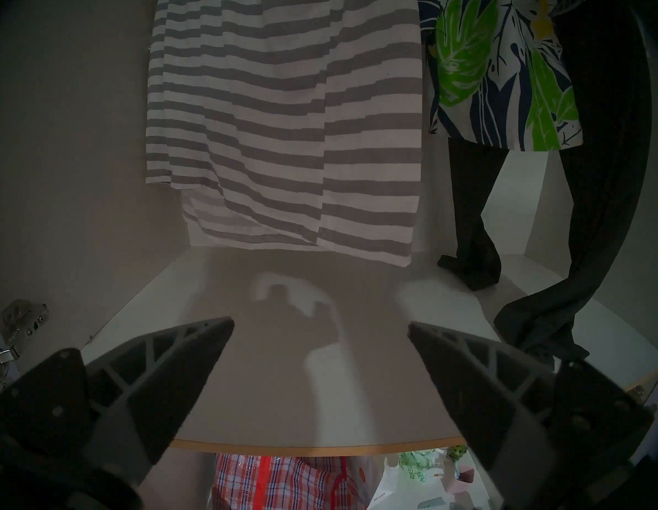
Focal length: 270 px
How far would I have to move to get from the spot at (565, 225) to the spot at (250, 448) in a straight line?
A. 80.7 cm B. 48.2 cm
A.
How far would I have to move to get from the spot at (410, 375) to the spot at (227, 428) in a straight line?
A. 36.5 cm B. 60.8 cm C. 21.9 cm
C.
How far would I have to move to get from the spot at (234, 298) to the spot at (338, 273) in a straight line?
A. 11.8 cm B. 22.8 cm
B.
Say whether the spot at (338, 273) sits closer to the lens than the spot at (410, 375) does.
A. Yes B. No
B.
